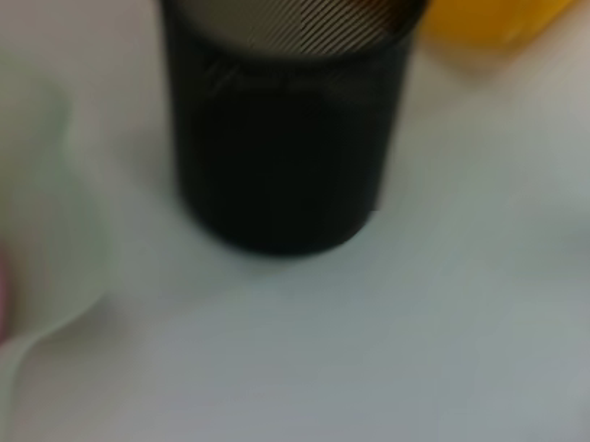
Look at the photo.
In camera coordinates, the point at <353, 396> has a depth of 295 mm.
The image puts the point at <29, 438> at a depth of 280 mm.
The straight-line distance between the point at <29, 438> and the point at <62, 35> is 185 mm.
